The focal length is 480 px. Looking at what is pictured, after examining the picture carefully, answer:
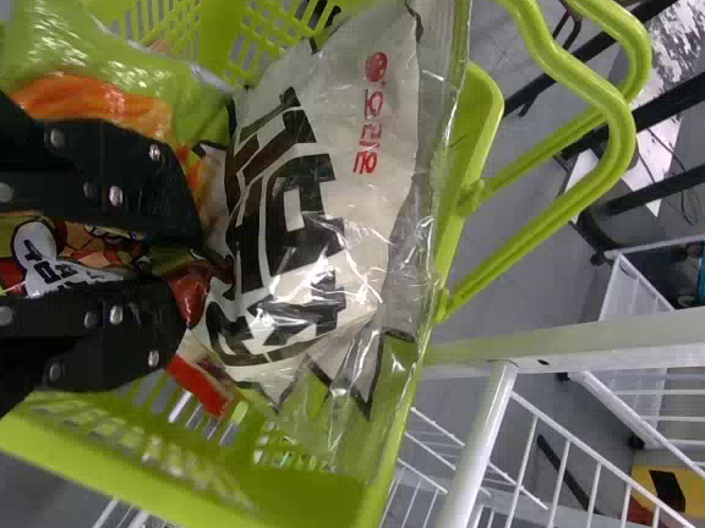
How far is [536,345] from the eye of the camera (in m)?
0.212

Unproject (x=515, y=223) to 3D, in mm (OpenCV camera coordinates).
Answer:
(558, -141, 1633)

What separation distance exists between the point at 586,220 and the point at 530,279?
1.347 ft

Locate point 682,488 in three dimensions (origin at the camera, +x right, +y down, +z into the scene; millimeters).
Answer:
(1034, 707, 1494)

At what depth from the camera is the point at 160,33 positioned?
0.967 ft

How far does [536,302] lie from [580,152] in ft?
2.147

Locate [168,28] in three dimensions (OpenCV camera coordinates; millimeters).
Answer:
(-116, -149, 300)

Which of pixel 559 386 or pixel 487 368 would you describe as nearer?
pixel 487 368

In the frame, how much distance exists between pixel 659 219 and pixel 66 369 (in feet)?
7.856

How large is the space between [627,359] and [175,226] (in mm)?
169

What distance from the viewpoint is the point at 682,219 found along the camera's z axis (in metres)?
2.147

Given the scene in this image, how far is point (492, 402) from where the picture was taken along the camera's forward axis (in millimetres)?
221

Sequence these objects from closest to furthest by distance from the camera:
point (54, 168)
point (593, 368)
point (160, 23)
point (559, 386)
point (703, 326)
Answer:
point (54, 168) < point (703, 326) < point (593, 368) < point (160, 23) < point (559, 386)

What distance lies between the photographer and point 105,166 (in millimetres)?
130

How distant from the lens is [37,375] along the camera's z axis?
10.9 centimetres

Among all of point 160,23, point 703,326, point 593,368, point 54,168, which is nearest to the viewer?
point 54,168

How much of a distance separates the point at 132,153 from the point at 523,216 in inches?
65.37

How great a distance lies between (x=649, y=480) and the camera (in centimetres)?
160.7

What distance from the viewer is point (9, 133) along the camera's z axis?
0.336 ft

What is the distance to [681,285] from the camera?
1.951 meters

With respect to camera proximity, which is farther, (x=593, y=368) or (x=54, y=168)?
(x=593, y=368)

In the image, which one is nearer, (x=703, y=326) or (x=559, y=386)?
(x=703, y=326)

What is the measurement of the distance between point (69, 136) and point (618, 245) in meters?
2.029
